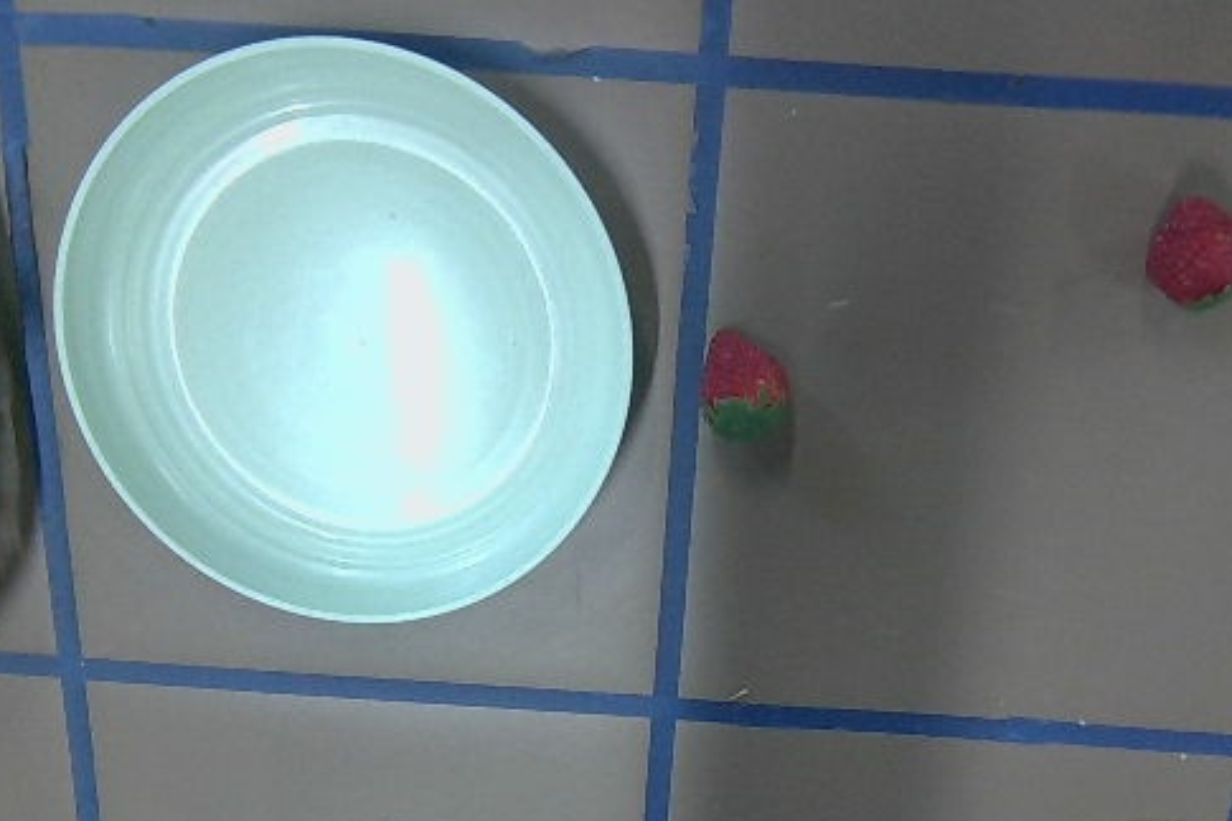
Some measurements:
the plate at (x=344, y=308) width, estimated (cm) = 19.5
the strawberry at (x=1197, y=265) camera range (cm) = 38.2
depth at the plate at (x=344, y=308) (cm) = 41.7
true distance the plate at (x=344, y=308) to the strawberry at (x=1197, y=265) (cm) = 28.7
